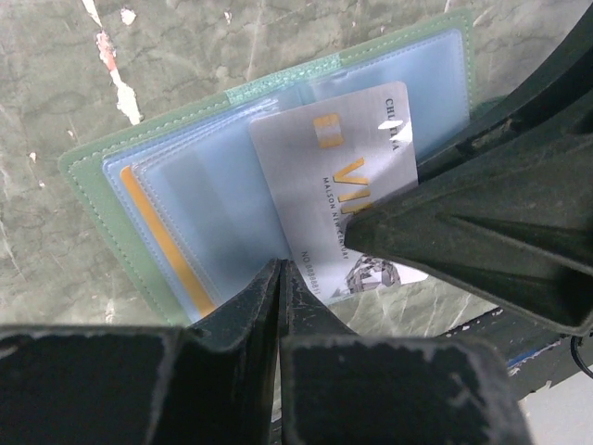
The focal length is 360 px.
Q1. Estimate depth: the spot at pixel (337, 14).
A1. Roughly 13.2 centimetres from the viewpoint.

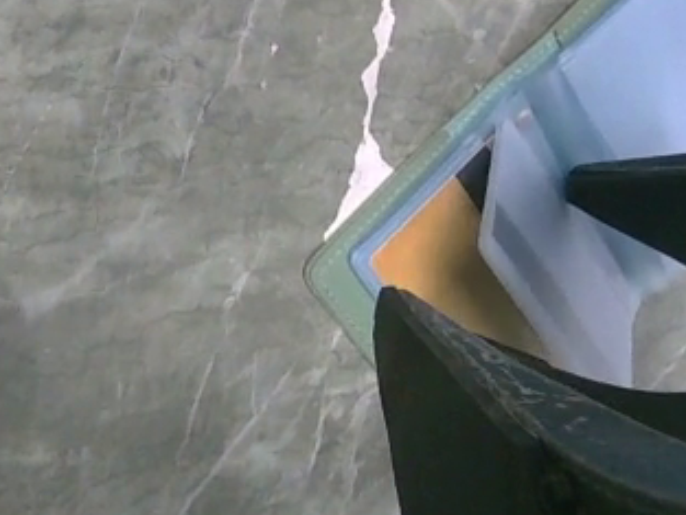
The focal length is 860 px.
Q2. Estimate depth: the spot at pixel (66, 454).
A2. Roughly 21.1 centimetres from the viewpoint.

